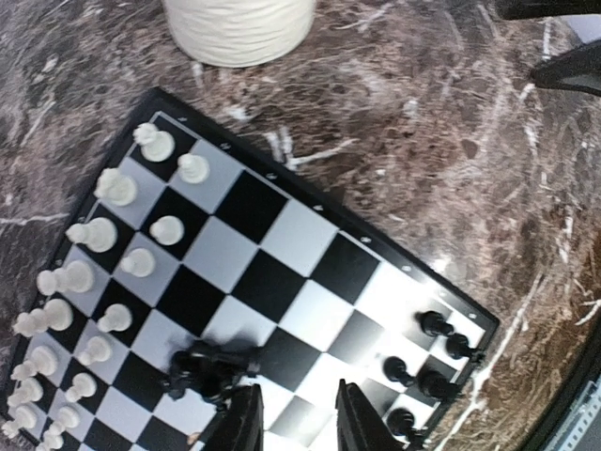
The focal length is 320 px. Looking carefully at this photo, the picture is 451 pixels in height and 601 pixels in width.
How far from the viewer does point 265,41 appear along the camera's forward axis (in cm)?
17.0

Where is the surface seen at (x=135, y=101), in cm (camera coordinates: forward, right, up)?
(18.8, -10.5, 8.4)

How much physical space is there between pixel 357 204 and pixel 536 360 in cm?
22.2

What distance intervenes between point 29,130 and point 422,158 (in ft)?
0.948

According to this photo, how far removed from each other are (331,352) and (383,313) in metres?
0.038

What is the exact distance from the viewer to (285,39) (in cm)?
17.9

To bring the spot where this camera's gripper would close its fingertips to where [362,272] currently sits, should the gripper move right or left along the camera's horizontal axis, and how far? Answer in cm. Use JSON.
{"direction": "right", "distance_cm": 3.8}

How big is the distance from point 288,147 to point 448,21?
0.618ft

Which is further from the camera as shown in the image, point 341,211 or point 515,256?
point 515,256

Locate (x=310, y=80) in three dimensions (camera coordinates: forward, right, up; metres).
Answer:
(0.201, 0.012, 0.098)

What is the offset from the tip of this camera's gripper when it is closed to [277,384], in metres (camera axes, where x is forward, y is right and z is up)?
(0.081, -0.011, -0.039)

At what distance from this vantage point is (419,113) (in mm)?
208

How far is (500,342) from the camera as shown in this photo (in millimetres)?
209

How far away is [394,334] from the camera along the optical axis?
18.3cm

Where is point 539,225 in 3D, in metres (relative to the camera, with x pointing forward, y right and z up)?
(0.217, 0.208, 0.001)

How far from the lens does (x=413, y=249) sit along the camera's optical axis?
203mm

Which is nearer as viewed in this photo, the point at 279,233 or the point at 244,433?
the point at 244,433

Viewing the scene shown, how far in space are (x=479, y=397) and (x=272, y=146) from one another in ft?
0.819

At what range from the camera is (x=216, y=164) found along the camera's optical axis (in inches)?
6.93

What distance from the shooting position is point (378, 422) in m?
0.068

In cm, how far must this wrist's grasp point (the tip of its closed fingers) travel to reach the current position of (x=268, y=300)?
8.6

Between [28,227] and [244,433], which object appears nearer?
[244,433]

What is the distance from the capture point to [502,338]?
8.22 inches

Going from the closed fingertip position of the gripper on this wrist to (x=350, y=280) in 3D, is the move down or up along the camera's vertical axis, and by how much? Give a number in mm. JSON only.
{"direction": "up", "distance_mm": 23}

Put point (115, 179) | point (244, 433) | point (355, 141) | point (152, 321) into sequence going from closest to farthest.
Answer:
point (244, 433) → point (115, 179) → point (152, 321) → point (355, 141)

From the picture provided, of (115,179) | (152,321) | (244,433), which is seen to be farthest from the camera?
(152,321)

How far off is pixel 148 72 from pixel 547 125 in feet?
1.109
